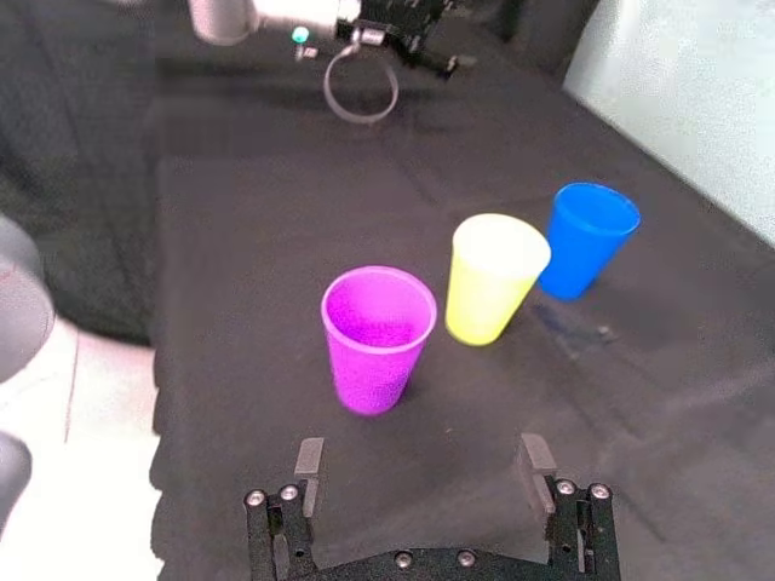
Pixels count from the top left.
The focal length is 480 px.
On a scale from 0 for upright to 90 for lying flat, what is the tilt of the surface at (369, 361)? About 9°.
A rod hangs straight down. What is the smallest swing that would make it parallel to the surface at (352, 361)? About 9°.
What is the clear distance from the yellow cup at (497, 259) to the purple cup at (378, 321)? About 4.0 cm.
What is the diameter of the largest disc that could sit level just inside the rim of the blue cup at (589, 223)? About 6.2 cm.
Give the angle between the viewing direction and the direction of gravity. About 45°.
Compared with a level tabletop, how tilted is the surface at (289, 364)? About 0°.
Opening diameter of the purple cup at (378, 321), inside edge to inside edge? About 6.0 cm.
